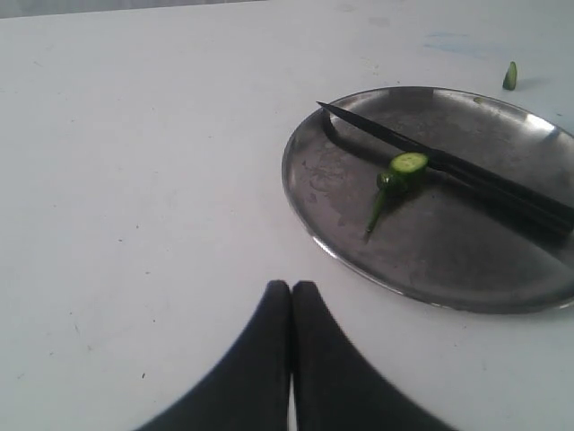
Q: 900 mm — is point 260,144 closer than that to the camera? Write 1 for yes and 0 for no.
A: 1
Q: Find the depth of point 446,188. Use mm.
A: around 347 mm
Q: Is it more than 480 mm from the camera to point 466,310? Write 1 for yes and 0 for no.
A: 0
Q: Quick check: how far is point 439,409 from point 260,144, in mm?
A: around 247 mm
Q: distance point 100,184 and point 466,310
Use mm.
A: around 278 mm
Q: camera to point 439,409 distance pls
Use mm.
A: around 224 mm
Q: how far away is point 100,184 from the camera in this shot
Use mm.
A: around 349 mm
